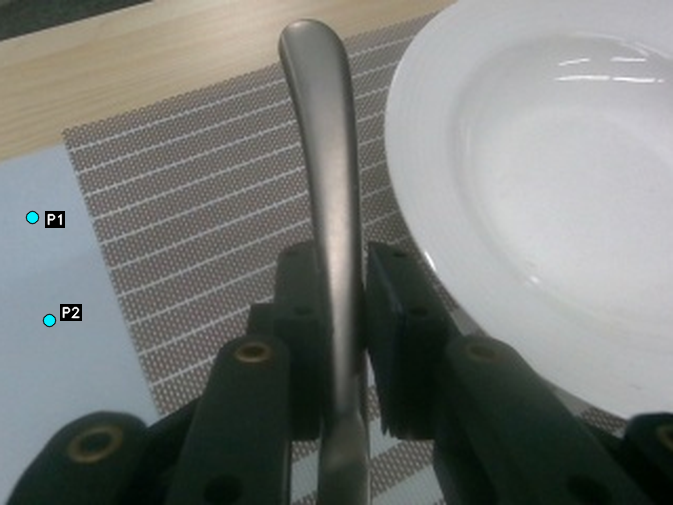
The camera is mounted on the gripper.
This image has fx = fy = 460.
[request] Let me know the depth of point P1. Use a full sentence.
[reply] The depth of point P1 is 183 millimeters.
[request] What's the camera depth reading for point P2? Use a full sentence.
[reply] Point P2 has a depth from the camera of 168 millimeters.
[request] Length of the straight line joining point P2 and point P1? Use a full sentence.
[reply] Measured in 3D, the distance from point P2 to point P1 is 48 millimeters.
